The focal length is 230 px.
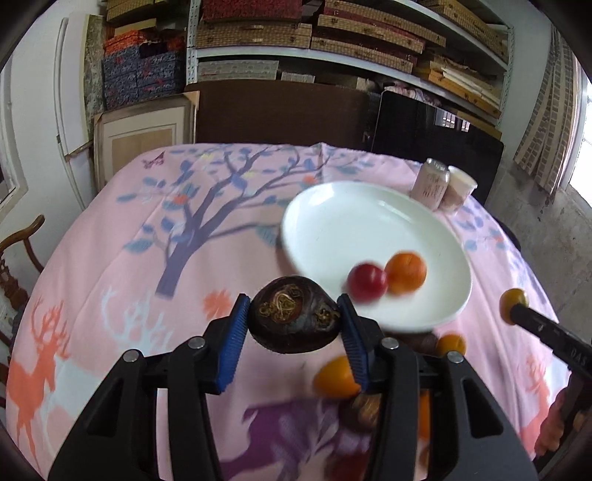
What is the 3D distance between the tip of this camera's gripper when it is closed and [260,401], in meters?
0.097

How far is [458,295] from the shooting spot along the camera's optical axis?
211 millimetres

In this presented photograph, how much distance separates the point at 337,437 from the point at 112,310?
0.243m

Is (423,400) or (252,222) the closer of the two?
(423,400)

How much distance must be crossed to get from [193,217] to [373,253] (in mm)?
251

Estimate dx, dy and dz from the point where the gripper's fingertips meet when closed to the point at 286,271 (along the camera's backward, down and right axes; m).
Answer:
(-0.120, -0.005, -0.007)

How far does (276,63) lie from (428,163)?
93.2 cm

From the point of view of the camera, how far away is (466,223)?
37.4cm

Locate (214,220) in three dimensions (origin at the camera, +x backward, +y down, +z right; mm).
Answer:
(-297, -32, -107)

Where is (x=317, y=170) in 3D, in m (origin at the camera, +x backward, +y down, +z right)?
(-0.438, -0.146, 0.050)

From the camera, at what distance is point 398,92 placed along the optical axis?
3.024 feet

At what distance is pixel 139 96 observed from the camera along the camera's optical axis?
84.6 centimetres

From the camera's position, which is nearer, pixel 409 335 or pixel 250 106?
pixel 409 335

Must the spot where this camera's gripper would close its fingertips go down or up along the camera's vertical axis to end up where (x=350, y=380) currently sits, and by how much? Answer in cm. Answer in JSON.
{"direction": "down", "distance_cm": 6.6}

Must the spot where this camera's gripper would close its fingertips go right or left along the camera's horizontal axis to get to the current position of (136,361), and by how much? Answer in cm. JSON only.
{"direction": "left", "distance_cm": 5.4}

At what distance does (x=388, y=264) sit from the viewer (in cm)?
23.1

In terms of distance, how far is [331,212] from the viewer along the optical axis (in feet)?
1.073

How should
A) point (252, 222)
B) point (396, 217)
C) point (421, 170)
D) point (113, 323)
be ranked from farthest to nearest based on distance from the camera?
point (421, 170) > point (396, 217) > point (252, 222) > point (113, 323)

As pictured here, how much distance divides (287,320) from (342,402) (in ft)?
0.399

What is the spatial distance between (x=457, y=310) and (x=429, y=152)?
1139 mm

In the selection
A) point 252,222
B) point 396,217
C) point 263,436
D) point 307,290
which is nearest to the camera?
point 307,290

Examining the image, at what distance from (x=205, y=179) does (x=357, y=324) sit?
36.4 centimetres

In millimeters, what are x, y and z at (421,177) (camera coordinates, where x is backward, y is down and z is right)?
(-376, -129, 249)

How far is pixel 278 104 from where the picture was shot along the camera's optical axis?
929mm

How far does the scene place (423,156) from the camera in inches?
39.84

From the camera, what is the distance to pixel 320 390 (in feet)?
0.489

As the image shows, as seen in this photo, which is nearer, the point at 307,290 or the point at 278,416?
the point at 307,290
